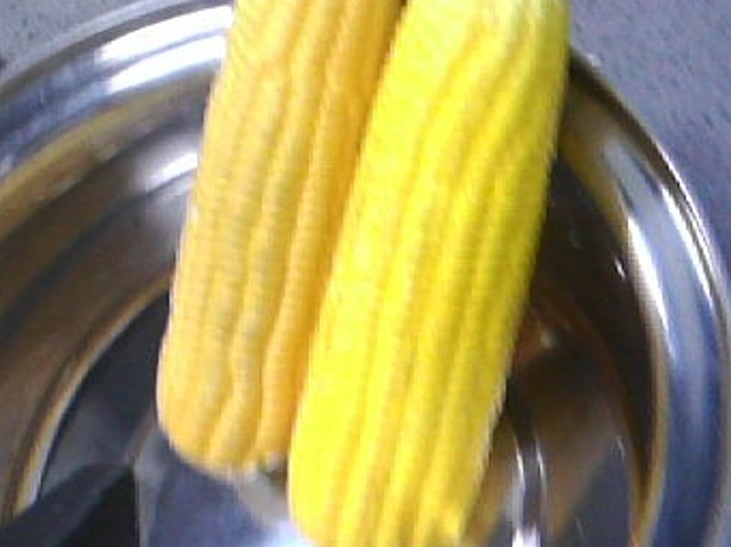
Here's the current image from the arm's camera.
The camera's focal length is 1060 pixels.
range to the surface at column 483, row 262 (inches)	9.5
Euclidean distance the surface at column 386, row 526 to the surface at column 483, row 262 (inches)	2.8
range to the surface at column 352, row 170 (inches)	10.3
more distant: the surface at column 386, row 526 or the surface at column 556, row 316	surface at column 556, row 316
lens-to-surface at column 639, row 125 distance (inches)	10.0
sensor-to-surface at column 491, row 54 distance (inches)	9.3
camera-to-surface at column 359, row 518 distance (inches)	10.5
